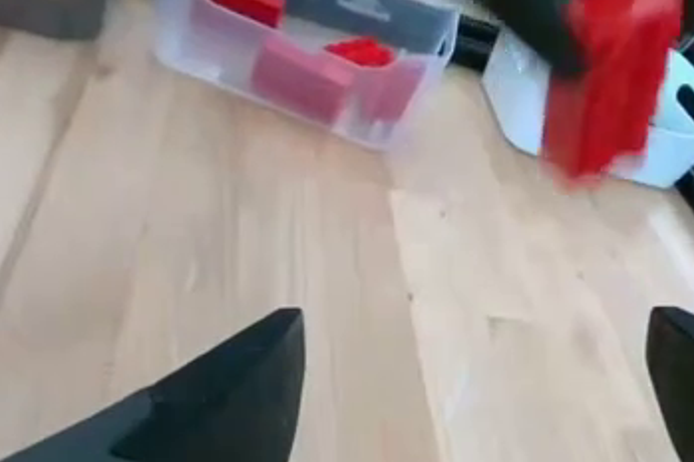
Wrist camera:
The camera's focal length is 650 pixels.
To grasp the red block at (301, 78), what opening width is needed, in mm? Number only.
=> 56
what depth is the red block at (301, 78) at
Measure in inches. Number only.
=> 15.6
